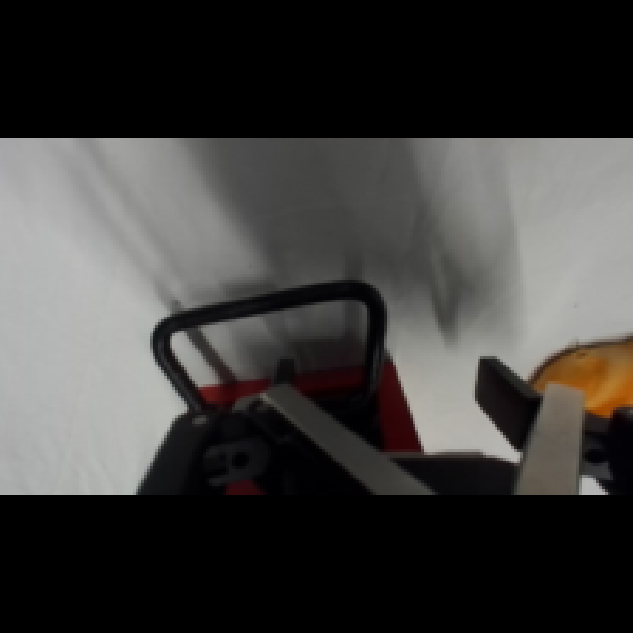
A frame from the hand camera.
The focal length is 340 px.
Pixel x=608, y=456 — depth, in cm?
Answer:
I'd estimate 10.1 cm.
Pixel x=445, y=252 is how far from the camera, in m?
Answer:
Depth: 0.161 m.
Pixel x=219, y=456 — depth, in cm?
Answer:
10.2 cm or so.
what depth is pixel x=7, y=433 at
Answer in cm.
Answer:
22.1 cm from the camera.
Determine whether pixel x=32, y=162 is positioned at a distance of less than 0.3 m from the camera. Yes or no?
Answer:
yes
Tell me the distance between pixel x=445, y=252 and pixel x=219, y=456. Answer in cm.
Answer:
The distance is about 12.9 cm.
